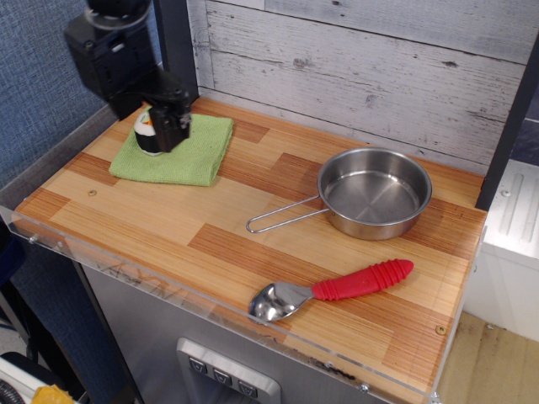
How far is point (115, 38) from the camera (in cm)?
32.0
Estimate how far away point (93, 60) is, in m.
0.317
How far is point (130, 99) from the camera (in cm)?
41.8
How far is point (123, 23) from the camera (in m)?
0.317
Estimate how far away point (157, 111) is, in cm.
35.7
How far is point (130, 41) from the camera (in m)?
0.331
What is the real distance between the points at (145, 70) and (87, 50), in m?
0.050
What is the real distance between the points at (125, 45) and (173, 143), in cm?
9.1
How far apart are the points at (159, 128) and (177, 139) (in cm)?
3.3
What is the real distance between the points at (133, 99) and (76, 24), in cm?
10.5
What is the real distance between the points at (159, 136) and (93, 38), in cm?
8.9
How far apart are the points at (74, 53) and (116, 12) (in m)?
0.040
